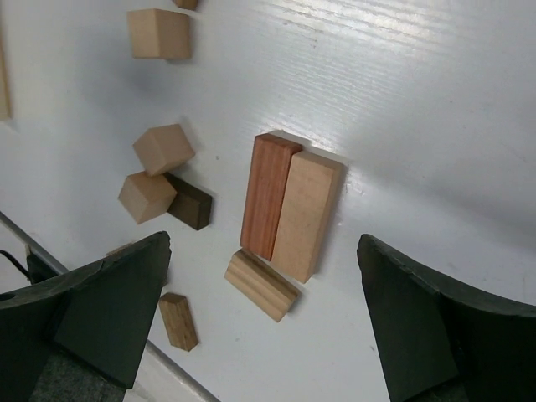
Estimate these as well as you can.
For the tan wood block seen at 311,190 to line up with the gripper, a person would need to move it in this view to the left.
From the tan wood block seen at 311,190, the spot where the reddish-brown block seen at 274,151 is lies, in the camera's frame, 24 mm left, 26 mm up and 6 mm forward.
